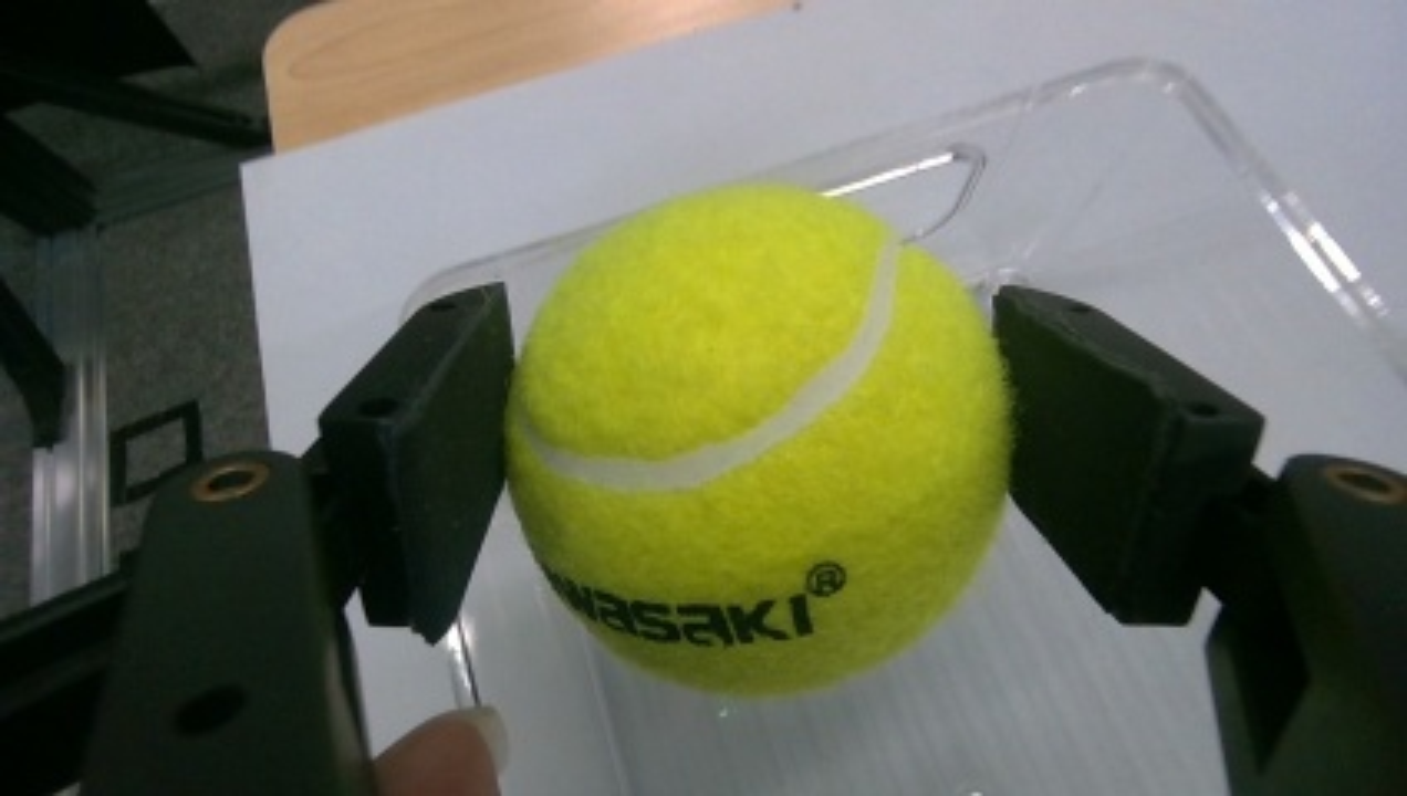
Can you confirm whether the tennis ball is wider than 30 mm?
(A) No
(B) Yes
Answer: B
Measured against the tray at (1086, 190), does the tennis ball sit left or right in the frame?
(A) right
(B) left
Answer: B
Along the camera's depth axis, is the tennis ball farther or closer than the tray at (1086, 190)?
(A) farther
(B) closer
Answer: B
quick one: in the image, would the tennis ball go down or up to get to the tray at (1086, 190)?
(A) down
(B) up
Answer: B
